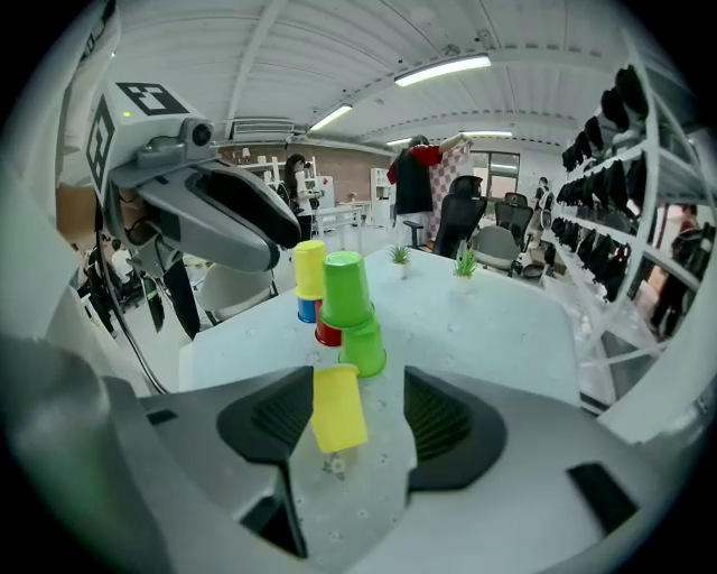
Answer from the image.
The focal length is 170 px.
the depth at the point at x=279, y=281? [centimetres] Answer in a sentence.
I'd estimate 215.9 centimetres.
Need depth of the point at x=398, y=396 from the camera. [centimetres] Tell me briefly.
Around 19.1 centimetres.
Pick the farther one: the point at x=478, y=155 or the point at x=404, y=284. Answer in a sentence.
The farther one is the point at x=478, y=155.
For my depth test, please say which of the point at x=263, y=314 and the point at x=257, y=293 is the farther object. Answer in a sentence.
The point at x=257, y=293, it's more distant.
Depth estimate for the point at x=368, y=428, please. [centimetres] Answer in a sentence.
I'd say 15.8 centimetres.
